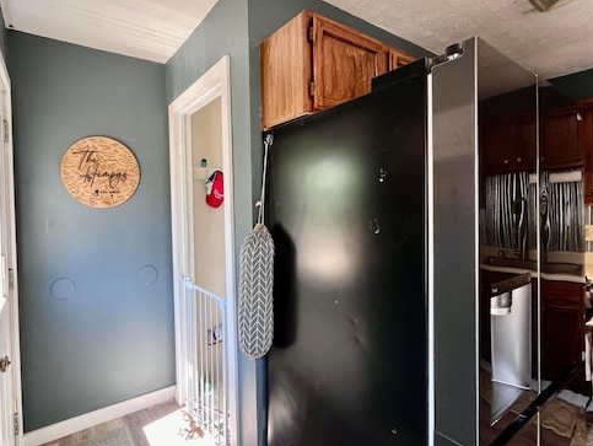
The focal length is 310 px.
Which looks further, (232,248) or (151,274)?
(151,274)

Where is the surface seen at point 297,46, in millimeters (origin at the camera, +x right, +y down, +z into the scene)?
(-5, -733, 1262)

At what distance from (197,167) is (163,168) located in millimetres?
316

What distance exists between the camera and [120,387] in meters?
2.17

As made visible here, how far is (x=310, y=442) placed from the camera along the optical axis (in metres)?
1.27

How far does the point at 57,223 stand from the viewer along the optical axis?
74.2 inches

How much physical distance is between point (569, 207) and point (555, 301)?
364 mm

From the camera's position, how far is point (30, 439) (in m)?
1.82

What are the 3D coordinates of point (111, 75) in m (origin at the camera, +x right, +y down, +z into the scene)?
(-1.34, -1.06, 2.05)

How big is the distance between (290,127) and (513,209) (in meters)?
0.84

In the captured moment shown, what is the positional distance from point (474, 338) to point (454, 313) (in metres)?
0.07

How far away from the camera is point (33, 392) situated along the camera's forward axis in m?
1.84

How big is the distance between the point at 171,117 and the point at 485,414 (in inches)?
92.7

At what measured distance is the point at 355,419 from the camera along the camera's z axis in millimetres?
1090

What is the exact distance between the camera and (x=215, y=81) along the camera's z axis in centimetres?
168

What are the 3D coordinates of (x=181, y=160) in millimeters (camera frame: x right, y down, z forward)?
(-895, -483, 2260)

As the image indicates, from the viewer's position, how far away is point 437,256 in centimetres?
87

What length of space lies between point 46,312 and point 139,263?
0.63m

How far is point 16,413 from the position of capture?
165cm

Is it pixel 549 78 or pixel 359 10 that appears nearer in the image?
pixel 359 10

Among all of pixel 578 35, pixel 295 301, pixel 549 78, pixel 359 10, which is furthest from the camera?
pixel 549 78

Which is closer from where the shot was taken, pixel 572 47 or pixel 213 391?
pixel 213 391

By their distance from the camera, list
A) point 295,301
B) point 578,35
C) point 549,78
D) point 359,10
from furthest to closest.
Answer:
point 549,78, point 578,35, point 359,10, point 295,301
